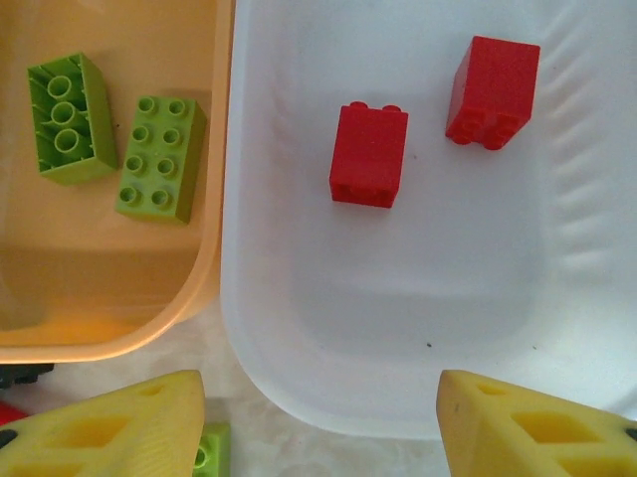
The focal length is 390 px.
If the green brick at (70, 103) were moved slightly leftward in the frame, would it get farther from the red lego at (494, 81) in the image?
yes

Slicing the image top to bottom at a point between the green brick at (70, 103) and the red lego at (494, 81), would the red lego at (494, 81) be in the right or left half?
right

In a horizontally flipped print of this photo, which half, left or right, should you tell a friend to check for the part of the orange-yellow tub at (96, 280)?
right

